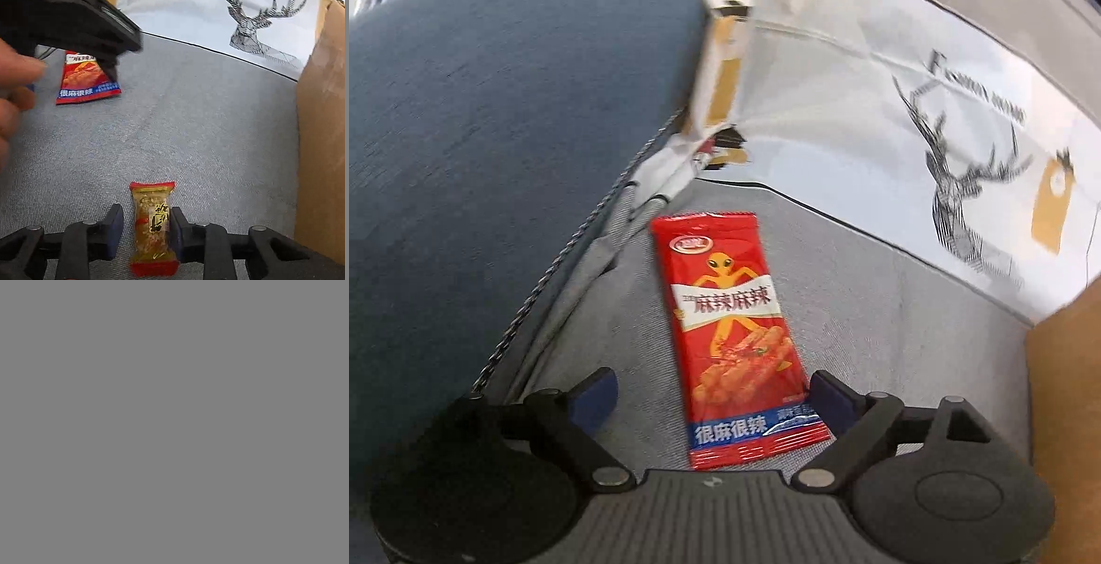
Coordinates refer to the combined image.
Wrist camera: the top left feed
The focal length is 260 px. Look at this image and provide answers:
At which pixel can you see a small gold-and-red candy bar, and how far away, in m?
(152, 227), 0.127 m

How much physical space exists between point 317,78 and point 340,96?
0.073 m

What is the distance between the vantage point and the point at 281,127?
0.251m

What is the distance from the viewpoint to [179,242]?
0.091m

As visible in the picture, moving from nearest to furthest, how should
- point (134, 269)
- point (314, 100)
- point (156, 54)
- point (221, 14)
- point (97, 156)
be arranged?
point (134, 269) < point (97, 156) < point (314, 100) < point (156, 54) < point (221, 14)

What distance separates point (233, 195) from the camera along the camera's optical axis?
18.7 centimetres

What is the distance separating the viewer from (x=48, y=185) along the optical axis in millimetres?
172

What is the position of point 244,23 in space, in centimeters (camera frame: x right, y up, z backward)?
(13.0, 20.5, -40.8)

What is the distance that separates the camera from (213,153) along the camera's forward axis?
213 mm

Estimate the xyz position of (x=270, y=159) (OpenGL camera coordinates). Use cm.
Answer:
(8.8, -1.7, -21.8)

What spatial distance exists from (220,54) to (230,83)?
0.073 m

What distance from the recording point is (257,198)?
0.615 feet

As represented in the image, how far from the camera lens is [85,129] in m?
0.215

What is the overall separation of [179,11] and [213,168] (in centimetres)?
32.8

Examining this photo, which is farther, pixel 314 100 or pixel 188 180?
pixel 314 100

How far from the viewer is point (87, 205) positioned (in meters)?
0.166

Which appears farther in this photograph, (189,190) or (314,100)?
(314,100)

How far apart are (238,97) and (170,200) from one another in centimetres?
15.3
